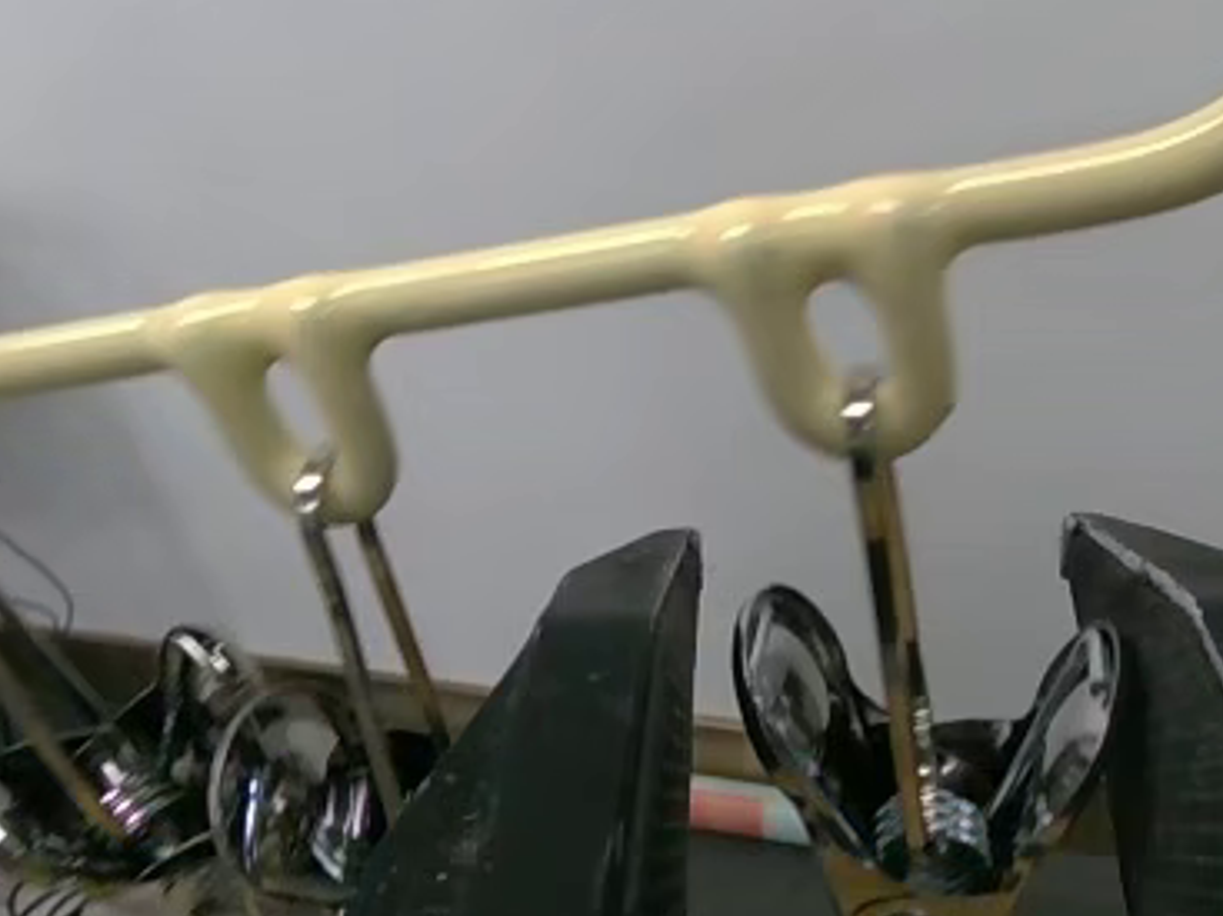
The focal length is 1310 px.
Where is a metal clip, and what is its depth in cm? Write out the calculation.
Pixel: (928, 814)
Opposite edges: (755, 742), (1047, 847)
Span in pixels = √((1047 - 755)² + (847 - 742)²) = 310 px
True span ≈ 2.3 cm
Depth = focal length · true span / span in pixels = 1310 · 2.3 / 310 = 9.7 cm
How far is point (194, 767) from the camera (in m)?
0.12
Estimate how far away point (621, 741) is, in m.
0.07
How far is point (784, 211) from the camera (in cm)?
9.6
